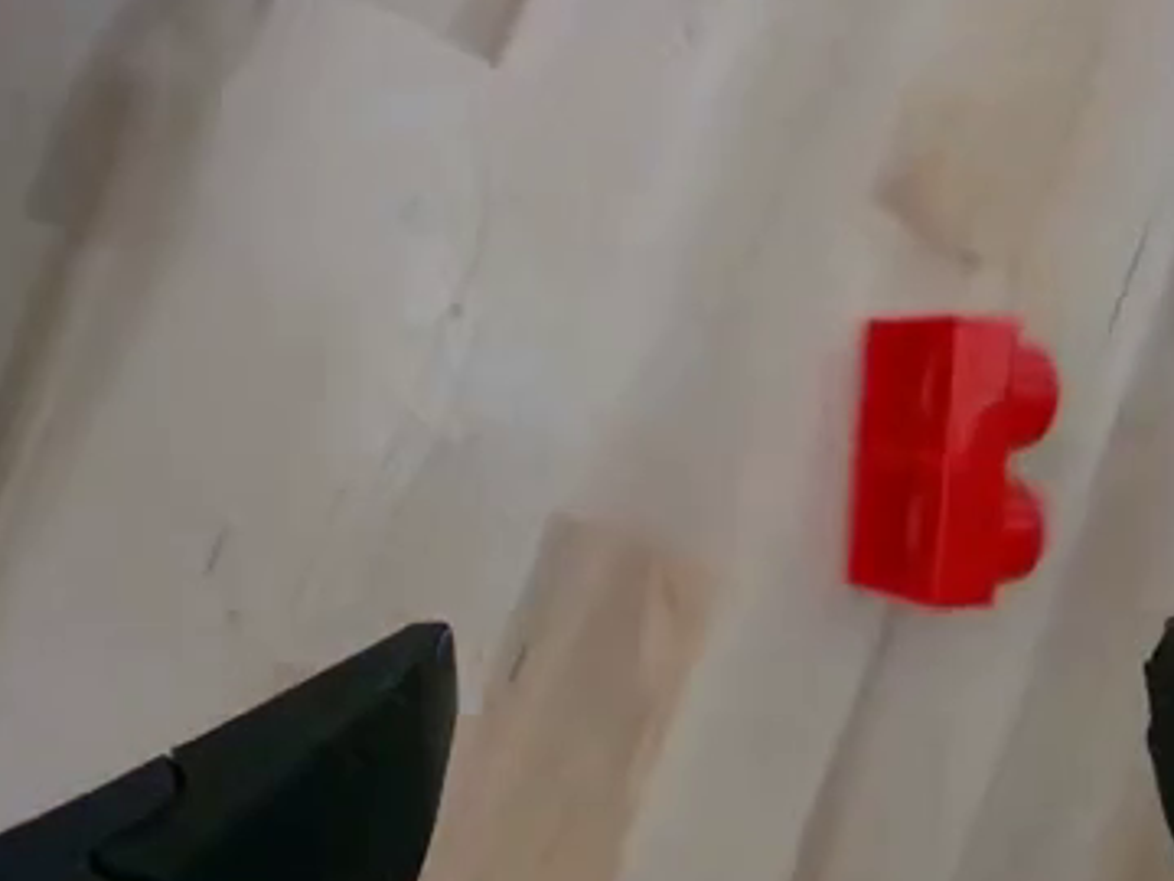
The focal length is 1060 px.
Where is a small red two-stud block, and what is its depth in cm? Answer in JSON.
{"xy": [950, 461], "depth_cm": 22.3}
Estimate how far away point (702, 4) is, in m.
0.227
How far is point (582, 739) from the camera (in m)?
0.231
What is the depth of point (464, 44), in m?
0.210
